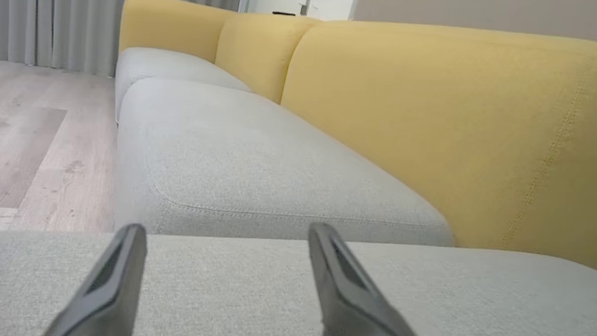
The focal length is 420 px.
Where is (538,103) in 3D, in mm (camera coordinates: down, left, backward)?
(-103, -385, -753)

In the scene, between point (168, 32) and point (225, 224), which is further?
point (168, 32)

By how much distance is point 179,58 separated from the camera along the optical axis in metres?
2.22

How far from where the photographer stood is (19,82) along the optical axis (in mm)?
2377

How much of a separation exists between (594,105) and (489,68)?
188 mm

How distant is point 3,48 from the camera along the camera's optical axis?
2.90 m

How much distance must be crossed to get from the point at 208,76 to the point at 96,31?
194.8cm

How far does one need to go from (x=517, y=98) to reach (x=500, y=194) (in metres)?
0.17

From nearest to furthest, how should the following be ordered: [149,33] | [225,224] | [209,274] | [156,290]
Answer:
[156,290], [209,274], [225,224], [149,33]

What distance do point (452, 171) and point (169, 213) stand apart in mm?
566

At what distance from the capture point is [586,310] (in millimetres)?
465

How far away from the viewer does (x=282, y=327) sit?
11.35 inches

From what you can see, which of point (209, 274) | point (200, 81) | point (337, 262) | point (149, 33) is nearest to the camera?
point (337, 262)

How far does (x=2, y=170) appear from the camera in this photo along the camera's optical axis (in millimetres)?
1212

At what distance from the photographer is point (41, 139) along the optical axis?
1553 mm

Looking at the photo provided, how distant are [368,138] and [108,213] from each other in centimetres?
75.2

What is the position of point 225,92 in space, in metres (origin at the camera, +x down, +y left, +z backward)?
(-0.253, 0.243, -1.400)

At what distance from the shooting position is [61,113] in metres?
1.96

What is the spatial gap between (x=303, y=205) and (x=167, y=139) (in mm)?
305

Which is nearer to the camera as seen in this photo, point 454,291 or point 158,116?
point 454,291

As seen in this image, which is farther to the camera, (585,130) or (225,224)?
(585,130)

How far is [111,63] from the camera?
3.25 meters

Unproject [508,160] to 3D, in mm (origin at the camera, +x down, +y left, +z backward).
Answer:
(-10, -354, -776)
